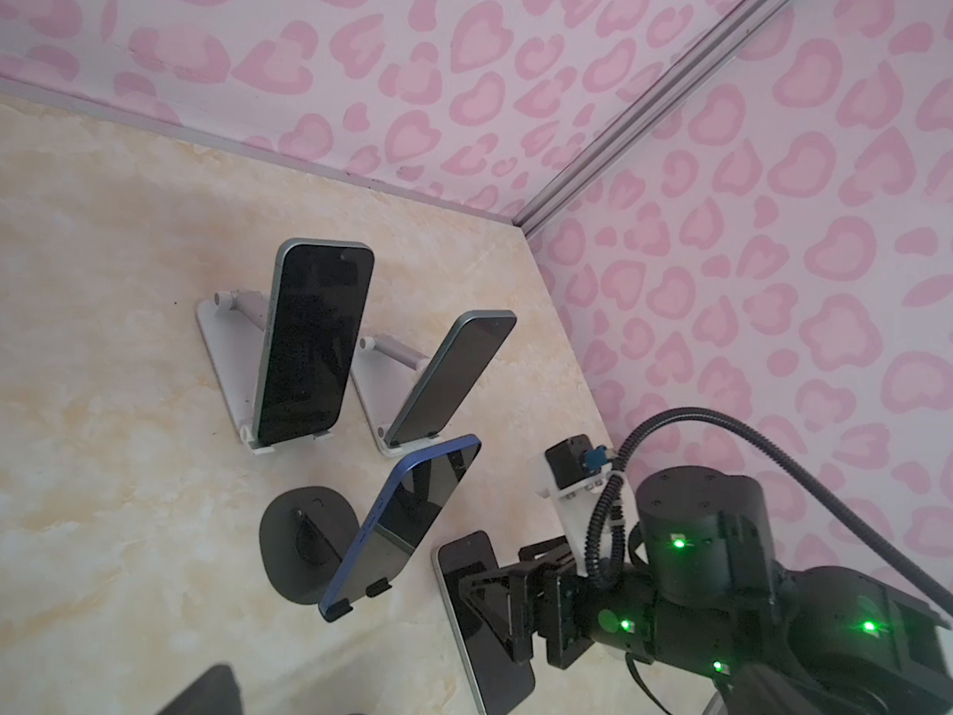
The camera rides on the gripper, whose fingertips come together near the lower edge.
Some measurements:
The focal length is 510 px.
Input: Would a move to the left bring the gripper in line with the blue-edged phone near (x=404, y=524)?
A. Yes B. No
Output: A. Yes
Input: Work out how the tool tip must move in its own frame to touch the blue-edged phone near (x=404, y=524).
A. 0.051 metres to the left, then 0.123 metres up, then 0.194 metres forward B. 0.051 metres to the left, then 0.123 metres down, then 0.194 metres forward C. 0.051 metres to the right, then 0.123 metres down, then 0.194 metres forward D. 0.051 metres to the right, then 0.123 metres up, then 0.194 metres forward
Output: B. 0.051 metres to the left, then 0.123 metres down, then 0.194 metres forward
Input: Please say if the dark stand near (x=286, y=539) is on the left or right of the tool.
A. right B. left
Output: B. left
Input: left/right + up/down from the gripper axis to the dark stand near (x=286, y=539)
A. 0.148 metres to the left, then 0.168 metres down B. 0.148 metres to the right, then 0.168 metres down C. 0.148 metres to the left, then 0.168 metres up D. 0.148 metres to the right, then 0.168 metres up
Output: A. 0.148 metres to the left, then 0.168 metres down
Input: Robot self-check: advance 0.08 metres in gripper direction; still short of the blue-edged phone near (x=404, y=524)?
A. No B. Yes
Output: B. Yes
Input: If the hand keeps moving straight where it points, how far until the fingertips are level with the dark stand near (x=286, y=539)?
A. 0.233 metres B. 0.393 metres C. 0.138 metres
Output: A. 0.233 metres
